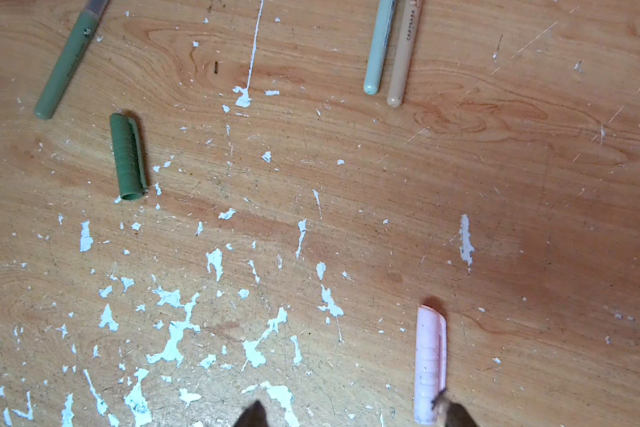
Moving leftward in the image from the dark green cap @ column 128, row 157, is the gripper heading toward or away from the pale pink cap @ column 431, row 364?
Answer: away from
To tow the dark green cap @ column 128, row 157 toward the nearer side edge of the picture, do you pull it right?
Answer: no
